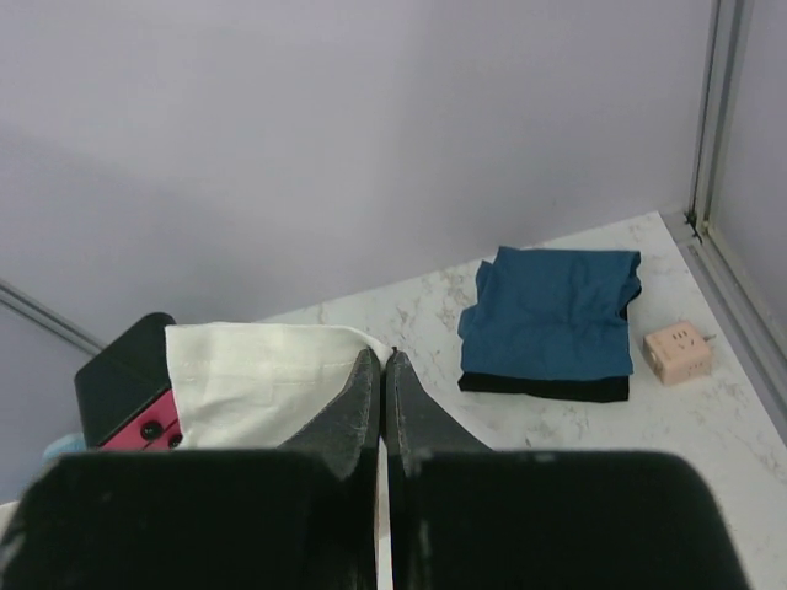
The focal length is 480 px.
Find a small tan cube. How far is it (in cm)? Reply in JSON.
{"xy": [679, 355], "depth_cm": 57.6}
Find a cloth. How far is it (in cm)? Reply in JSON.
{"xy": [545, 322], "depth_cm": 66.0}
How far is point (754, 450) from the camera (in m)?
0.540
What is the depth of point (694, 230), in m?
0.761
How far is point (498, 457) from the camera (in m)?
0.035
